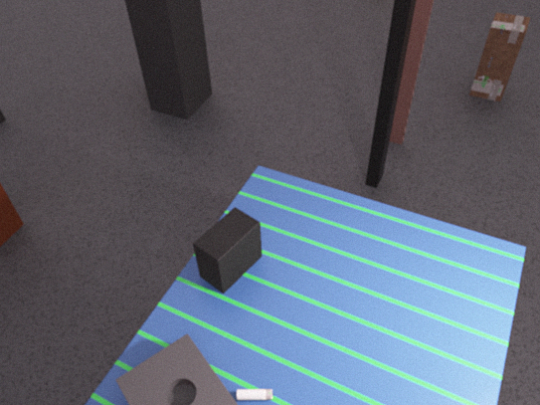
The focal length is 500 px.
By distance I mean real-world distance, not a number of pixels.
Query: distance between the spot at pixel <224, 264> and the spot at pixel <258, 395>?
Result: 203 mm
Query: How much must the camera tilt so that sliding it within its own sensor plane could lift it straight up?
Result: 47 deg
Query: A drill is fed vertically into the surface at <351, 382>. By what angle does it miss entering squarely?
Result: 0 deg
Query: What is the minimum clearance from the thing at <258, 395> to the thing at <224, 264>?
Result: 170 mm
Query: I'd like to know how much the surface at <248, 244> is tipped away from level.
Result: 90 deg
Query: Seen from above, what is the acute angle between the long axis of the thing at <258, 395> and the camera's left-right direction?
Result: 1 deg
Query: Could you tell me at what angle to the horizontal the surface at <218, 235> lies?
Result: 0 deg
